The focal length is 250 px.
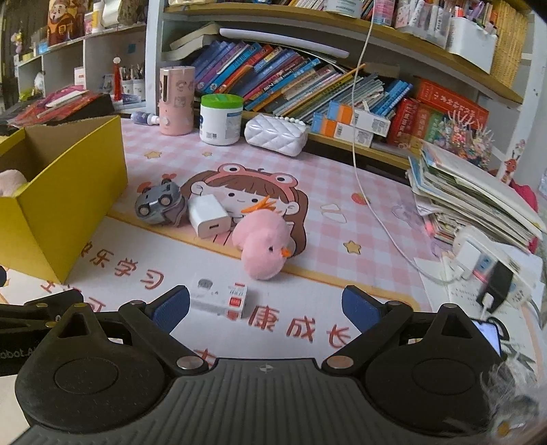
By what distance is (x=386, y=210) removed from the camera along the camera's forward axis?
1.384 feet

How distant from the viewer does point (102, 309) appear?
0.686 ft

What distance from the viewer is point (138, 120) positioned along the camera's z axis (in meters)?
0.596

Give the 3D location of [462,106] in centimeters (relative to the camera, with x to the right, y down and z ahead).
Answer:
(50.9, -30.9, 45.0)

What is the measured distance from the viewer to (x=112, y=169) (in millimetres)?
316

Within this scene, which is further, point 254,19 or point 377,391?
point 254,19

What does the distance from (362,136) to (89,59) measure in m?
0.994

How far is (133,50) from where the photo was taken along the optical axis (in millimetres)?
792

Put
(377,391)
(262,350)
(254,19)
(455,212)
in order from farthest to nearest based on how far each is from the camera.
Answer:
(254,19) → (455,212) → (262,350) → (377,391)

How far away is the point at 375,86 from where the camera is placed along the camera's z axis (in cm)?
50.4

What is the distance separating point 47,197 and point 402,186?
2.030 feet

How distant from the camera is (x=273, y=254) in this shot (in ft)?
0.825

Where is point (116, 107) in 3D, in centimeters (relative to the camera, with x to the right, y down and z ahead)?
(-51.7, -41.9, 71.3)

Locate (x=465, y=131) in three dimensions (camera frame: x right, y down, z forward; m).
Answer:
(0.479, -0.227, 0.436)

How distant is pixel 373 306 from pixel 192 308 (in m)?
0.183

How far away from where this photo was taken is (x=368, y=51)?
1.641 feet

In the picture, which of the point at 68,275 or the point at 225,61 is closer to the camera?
the point at 68,275

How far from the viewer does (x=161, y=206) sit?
0.936 ft

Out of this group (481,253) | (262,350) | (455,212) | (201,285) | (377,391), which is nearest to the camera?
(377,391)

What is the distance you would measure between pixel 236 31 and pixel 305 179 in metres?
0.409

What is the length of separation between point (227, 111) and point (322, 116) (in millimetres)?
220

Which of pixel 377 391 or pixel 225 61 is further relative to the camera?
pixel 225 61

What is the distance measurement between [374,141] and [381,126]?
5.1 cm
